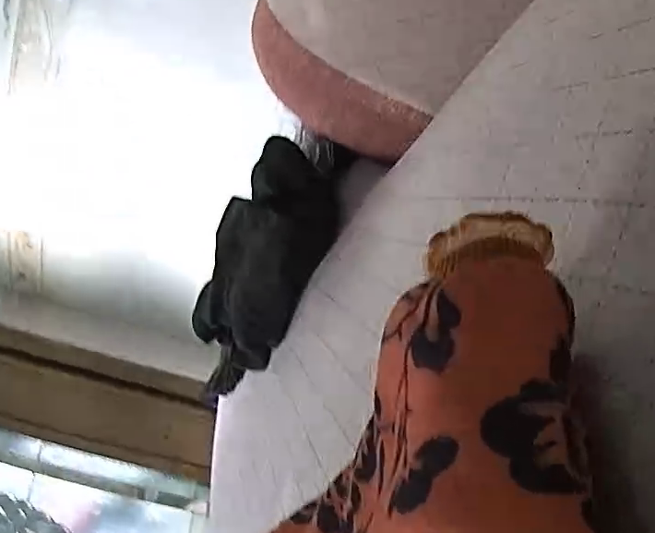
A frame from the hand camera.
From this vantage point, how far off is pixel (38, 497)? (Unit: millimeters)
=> 1021 mm.
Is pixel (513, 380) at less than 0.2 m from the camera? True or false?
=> True.
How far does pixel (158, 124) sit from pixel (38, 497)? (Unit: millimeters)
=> 765 mm.
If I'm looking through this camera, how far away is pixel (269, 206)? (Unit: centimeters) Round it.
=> 58 cm.
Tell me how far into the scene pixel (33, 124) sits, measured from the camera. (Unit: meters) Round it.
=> 0.92 m.
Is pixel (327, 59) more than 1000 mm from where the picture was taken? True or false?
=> False.
